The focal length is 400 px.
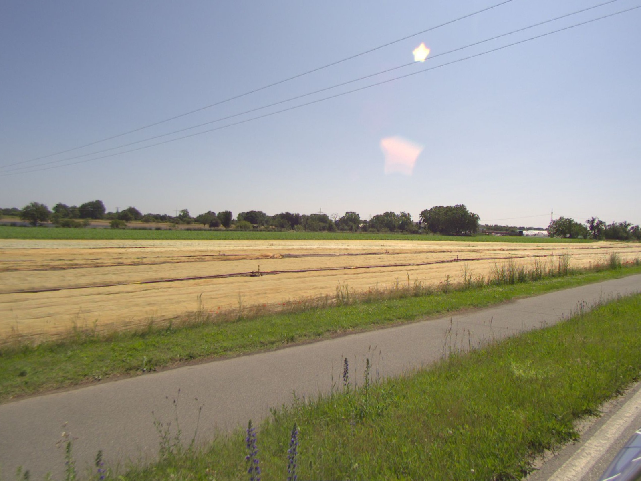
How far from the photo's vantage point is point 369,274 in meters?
19.3

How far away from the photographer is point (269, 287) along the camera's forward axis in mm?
13940

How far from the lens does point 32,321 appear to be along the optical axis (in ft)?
28.0

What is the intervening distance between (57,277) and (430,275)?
675 inches

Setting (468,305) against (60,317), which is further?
(468,305)

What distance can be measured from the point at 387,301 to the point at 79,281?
41.8ft

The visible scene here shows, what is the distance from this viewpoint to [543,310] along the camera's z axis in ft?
33.9

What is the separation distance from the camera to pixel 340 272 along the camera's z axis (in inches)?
820

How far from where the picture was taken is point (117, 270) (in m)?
21.9

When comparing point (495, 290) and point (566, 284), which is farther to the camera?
point (566, 284)

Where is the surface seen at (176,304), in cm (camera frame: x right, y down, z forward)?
(-381, 162, 1066)

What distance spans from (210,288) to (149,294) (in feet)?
6.97

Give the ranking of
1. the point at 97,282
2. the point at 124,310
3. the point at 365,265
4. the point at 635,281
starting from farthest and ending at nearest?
1. the point at 365,265
2. the point at 635,281
3. the point at 97,282
4. the point at 124,310

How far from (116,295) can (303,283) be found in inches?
267

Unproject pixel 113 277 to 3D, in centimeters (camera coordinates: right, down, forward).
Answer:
(-927, 162, 1806)

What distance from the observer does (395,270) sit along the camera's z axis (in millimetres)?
22825

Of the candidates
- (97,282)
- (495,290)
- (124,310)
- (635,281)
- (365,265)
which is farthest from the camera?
(365,265)

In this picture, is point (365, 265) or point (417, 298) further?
point (365, 265)

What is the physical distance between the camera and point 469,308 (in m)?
10.6

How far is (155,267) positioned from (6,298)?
10.9m

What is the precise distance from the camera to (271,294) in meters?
12.3

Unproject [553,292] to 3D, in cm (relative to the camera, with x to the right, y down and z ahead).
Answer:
(814, 173, 1372)

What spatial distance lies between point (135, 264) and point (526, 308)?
74.9ft
